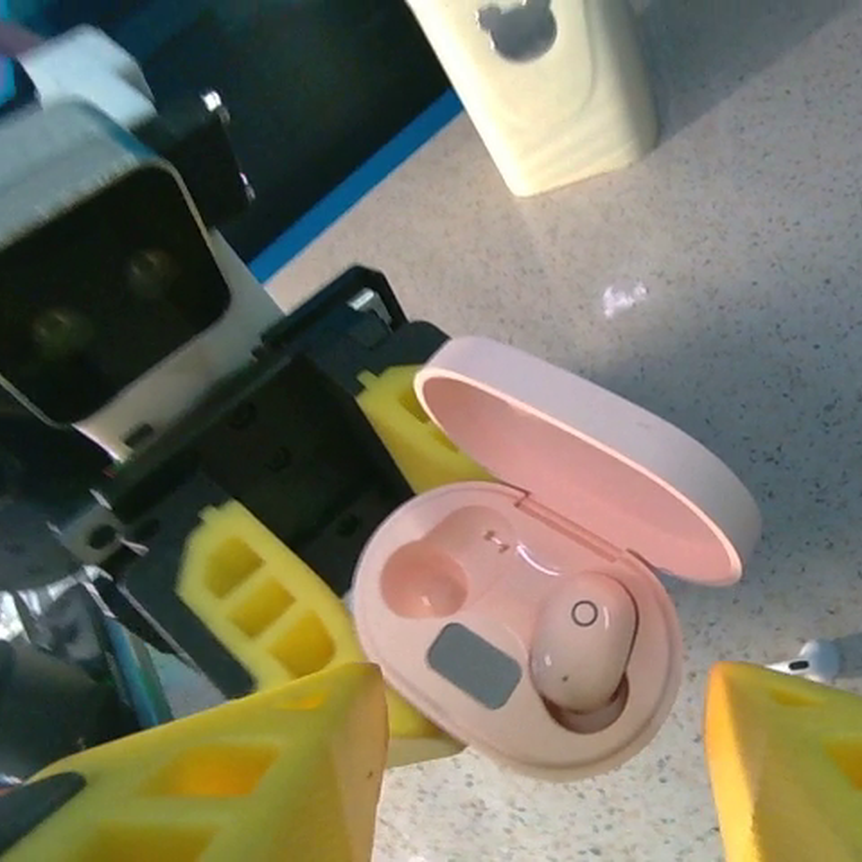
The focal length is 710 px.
[request] If this photo were rotated 180 degrees, which side would the pink bud be on, right or left?
[reply] left
[request] Moving the pink bud away from the photo's centre by pulling: which side is the puller on, left or right?
[reply] right
